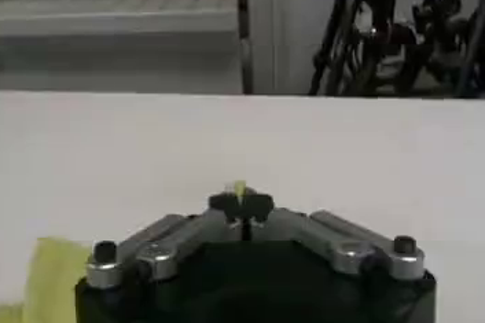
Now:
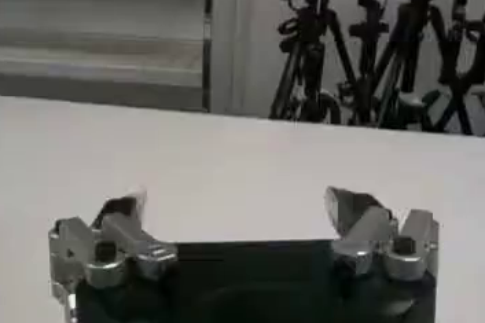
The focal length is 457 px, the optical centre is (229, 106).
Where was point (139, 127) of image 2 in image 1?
[155, 129]
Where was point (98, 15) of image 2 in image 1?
out of view
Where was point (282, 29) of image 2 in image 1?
out of view
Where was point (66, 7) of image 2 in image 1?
out of view
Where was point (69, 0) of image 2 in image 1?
out of view
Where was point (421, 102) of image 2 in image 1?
out of view
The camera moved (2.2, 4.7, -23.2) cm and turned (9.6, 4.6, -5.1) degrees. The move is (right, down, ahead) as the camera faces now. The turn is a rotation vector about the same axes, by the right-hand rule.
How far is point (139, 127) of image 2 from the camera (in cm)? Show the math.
In image 1: (155, 129)
Lens distortion: small
Corrected for the turn = (155, 129) rotated by (-9.6, -4.6, 5.1) degrees = (109, 199)
Parallax in y = 199 - 127 = 72 px
Pixels from centre = 199 - 106 = 93 px
Depth = (focal length × move down - pixels from centre × move ahead) / parallax = (457 × 4.7 - 93 × (-23.2)) / 72 = (2147.9 - (-2157.6)) / 72 = 4305.5 / 72 = 59.8 cm
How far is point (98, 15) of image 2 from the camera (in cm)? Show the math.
In image 1: out of view, so can't triangulate
Depth by eye ≈ 147.2 cm
